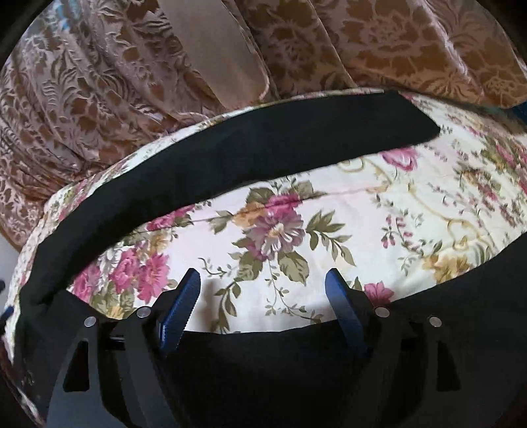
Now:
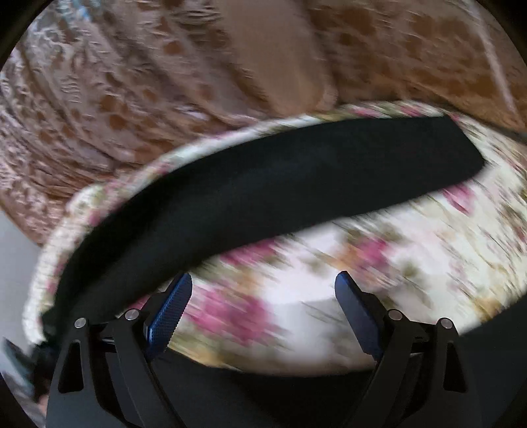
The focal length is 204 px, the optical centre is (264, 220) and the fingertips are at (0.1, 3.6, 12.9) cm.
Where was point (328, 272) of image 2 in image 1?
[229, 229]
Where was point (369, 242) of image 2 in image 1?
[278, 199]
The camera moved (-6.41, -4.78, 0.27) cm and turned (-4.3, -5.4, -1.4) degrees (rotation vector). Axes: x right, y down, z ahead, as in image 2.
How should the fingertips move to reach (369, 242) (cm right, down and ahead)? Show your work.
Same point in image 1: (278, 199)
Lens distortion: too large to triangulate
Estimated depth ≈ 15.8 cm
Right of the camera ≈ 9.1 cm
Down from the camera ≈ 1.9 cm
Offset = (right, down, depth) - fingertips = (9.1, 1.9, 15.8) - (0.1, 3.6, 12.9) = (9.0, -1.7, 2.9) cm
If I closed now, would that point be between the fingertips? no
